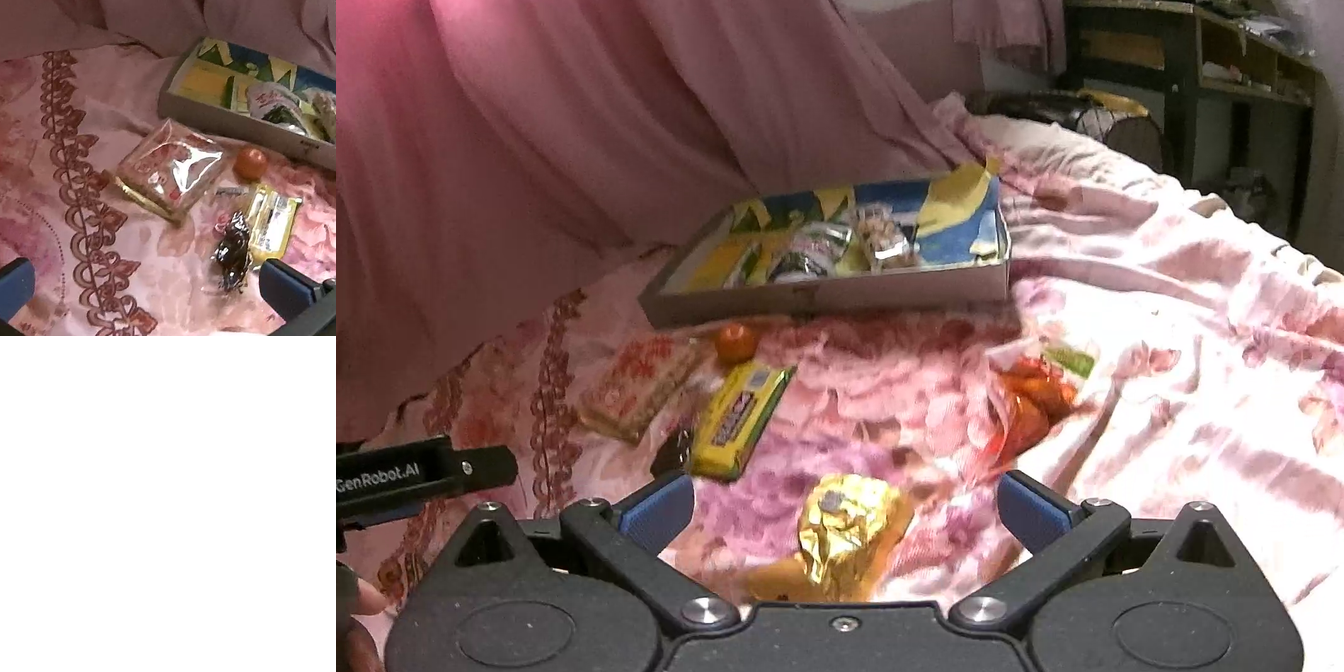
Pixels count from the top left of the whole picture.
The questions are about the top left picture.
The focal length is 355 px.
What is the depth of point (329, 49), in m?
0.645
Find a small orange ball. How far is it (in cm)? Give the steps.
Pixel: (250, 162)
Edges: (234, 160), (266, 171)
Apparent size = sqrt((266 - 234)^2 + (171 - 160)^2) = 34 px
Actual size: about 3.6 cm
Depth = focal length * actual size / apparent size = 355 * 3.6 / 34 = 37.6 cm
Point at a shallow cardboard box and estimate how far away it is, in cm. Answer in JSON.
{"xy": [283, 131], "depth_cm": 37.7}
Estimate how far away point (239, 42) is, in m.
0.684
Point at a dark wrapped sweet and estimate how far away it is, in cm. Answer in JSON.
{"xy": [233, 250], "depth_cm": 28.2}
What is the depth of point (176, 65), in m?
0.478
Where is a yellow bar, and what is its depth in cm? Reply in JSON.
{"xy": [273, 224], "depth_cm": 31.8}
